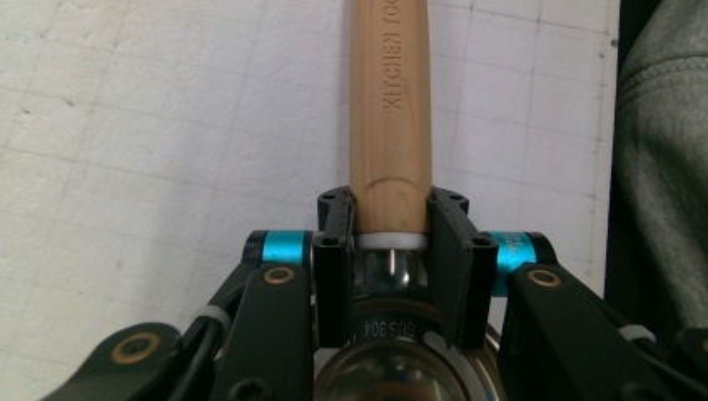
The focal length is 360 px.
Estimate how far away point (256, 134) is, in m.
0.12
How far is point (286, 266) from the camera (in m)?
0.07
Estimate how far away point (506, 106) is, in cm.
11.9
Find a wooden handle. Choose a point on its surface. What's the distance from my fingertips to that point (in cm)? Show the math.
Where the fingertips would meet: pixel (387, 220), depth ~ 11.2 cm
Wooden handle: pixel (388, 101), depth ~ 8.6 cm
Ahead = object depth - fingertip depth = 8.6 - 11.2 = -2.6 cm
Right of the fingertips ~ -0.2 cm
Down from the fingertips ~ -3.0 cm
Total distance = sqrt(ahead**2 + right**2 + down**2) = sqrt((-2.6)**2 + (-0.2)**2 + (-3.0)**2) = 4.0 cm
